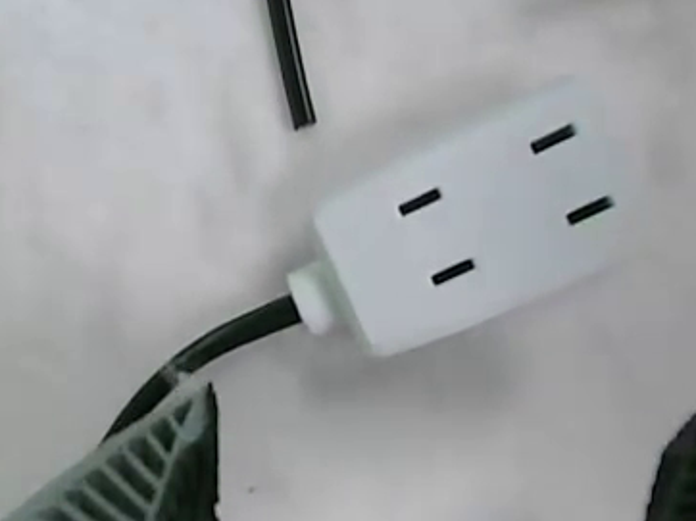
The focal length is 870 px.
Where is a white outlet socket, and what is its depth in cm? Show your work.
Location: (470, 241)
Edges: (299, 308), (624, 154)
Size in pixels = sqrt((624 - 299)**2 + (308 - 154)**2) = 360 px
Real size ~ 5.4 cm
Depth = focal length * real size / size in pixels = 870 * 5.4 / 360 = 13.1 cm
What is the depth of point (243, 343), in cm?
14.8
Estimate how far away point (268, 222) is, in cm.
15.3
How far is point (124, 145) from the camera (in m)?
0.158
